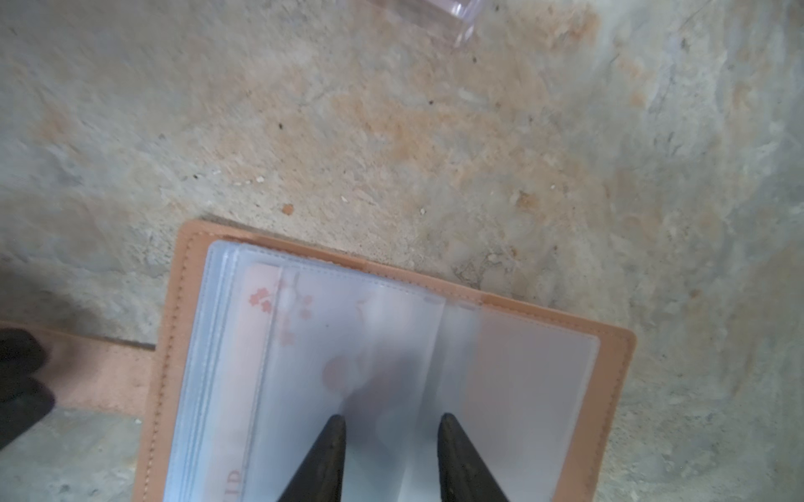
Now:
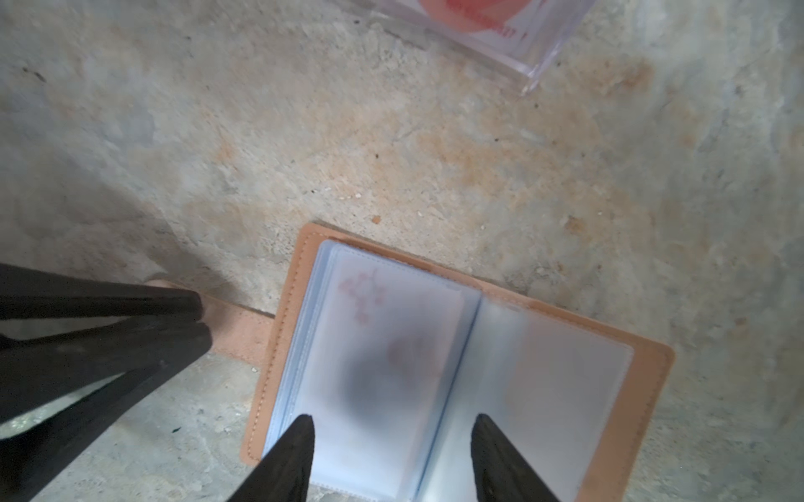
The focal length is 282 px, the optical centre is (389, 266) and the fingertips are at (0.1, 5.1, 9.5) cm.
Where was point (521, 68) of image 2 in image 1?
[455, 10]
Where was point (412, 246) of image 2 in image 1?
[338, 240]
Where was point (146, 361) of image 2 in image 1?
out of view
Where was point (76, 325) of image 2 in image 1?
out of view
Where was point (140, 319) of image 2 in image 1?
out of view
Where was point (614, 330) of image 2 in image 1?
[575, 319]
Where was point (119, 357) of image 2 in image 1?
out of view
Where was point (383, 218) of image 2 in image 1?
[297, 206]
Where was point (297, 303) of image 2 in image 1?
[185, 328]
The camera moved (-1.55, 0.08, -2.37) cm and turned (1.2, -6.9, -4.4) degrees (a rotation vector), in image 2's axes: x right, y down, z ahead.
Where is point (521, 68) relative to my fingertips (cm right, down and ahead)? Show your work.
Match in image 1: (455, 10)
Lens distortion: small
Corrected for the turn = (455, 10) rotated by (-1.2, 6.9, 4.4) degrees = (510, 18)
Parallax in y = 18 - 68 = -50 px
Pixels from centre = 18 - 266 = -248 px
Depth = (focal length · move down - pixels from centre · move ahead) / parallax = (282 · 0.08 - (-248) · (-2.37)) / (-50) = (22.56 - 587.76) / (-50) = -565.2 / (-50) = 11.3 cm
Right of the camera ≈ 5.3 cm
Down from the camera ≈ -7.4 cm
Offset = (right, down, depth) - fingertips = (5.3, -7.4, 11.3) - (0.1, 5.1, 9.5) = (5.2, -12.5, 1.8) cm
Is that point where the fingertips would close? no
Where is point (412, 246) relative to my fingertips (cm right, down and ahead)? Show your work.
Match in image 1: (338, 240)
Lens distortion: small
Corrected for the turn = (338, 240) rotated by (-1.2, 6.9, 4.4) degrees = (374, 244)
Parallax in x = 374 - 412 = -38 px
Pixels from centre = 374 - 389 = -15 px
Depth = (focal length · move right - pixels from centre · move ahead) / parallax = (282 · (-1.55) - (-15) · (-2.37)) / (-38) = (-437.1 - 35.55) / (-38) = -472.65 / (-38) = 12.4 cm
Right of the camera = (x - centre x) · depth / focal length = (412 - 389) · 12.4 / 282 = 1.0 cm
Down from the camera = (y - centre y) · depth / focal length = (246 - 266) · 12.4 / 282 = -0.9 cm
Offset = (right, down, depth) - fingertips = (1.0, -0.9, 12.4) - (0.1, 5.1, 9.5) = (0.9, -6.0, 2.9) cm
Is that point where the fingertips would close? no
